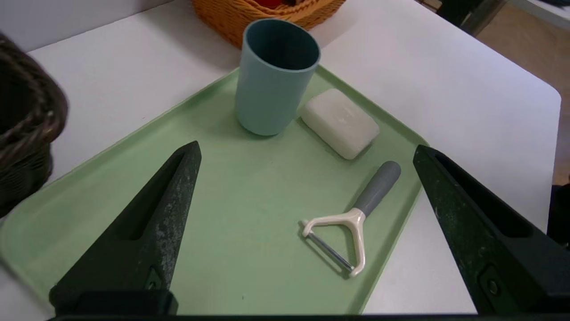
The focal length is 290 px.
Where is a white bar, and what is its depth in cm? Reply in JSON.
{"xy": [340, 122], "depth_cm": 33.3}
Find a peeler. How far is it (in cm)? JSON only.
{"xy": [352, 218], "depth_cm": 28.3}
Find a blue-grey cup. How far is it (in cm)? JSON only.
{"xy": [276, 76], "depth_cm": 24.5}
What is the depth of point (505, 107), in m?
0.485
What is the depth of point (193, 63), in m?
0.368
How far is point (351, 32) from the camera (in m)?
0.498
